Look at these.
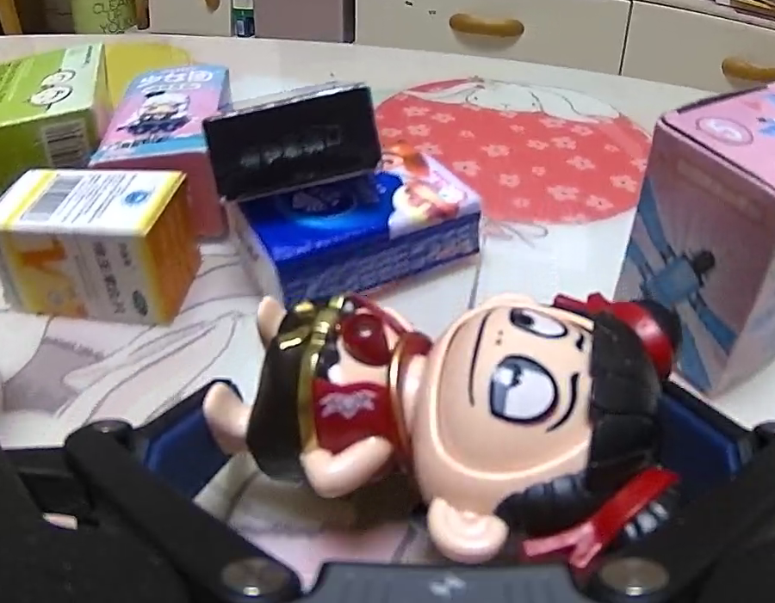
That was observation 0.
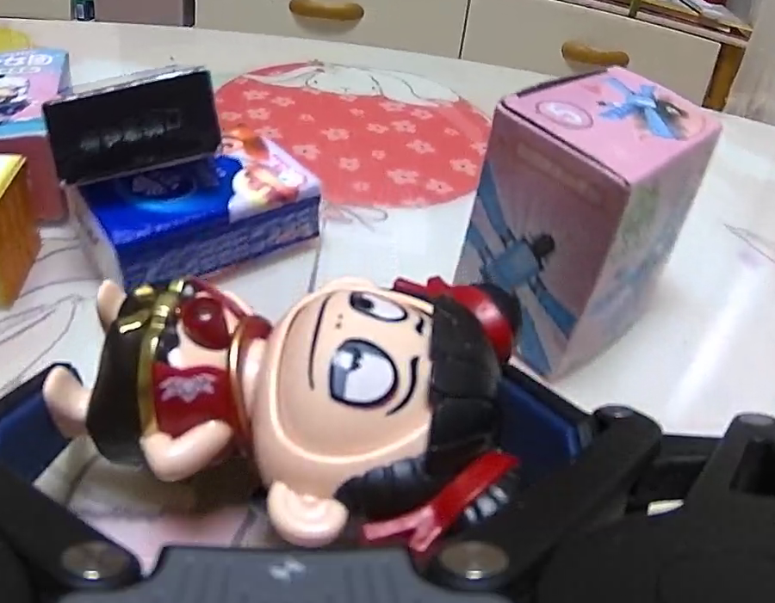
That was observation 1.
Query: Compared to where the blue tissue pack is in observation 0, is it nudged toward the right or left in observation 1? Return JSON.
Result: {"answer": "left"}
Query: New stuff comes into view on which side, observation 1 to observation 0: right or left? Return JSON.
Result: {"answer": "left"}
